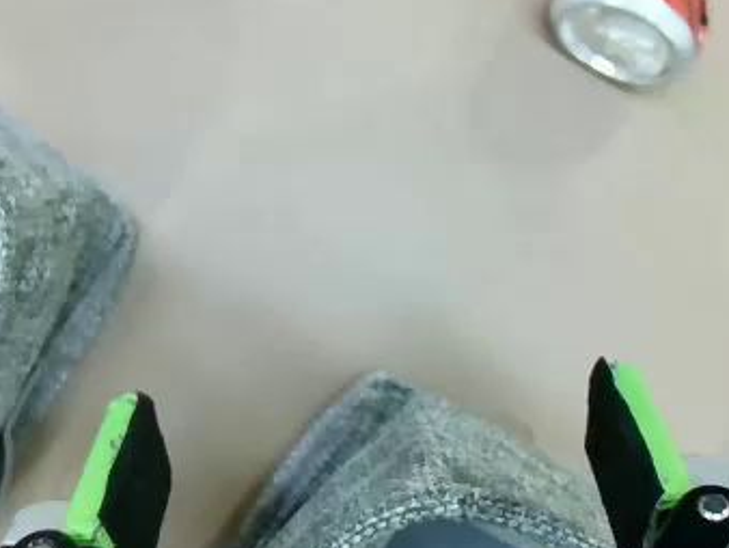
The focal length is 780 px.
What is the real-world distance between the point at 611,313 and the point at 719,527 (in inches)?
6.85

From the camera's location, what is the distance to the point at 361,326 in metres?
0.253

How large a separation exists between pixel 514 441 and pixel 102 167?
0.162 m

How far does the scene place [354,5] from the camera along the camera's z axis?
25.5 centimetres

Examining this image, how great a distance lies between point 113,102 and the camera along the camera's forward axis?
0.799 feet

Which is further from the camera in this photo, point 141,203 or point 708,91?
point 708,91

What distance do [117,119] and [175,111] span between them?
19 millimetres

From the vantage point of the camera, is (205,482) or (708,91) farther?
(708,91)

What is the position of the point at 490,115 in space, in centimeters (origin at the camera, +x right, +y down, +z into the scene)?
(4.3, -5.3, 26.0)

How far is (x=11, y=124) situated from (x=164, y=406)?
0.105 metres

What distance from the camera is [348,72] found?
254 millimetres

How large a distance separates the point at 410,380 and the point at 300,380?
0.036 metres

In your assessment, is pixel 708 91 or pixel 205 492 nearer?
pixel 205 492

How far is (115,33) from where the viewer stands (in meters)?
0.244

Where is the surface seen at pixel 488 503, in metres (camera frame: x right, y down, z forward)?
(0.024, 0.044, 0.146)

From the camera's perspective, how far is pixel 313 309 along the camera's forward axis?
251mm

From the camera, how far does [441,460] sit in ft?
0.544

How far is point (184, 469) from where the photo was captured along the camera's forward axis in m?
0.244

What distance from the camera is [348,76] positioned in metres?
0.254

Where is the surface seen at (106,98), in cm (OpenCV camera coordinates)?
(-8.4, -5.7, 24.3)

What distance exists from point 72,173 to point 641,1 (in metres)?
0.187
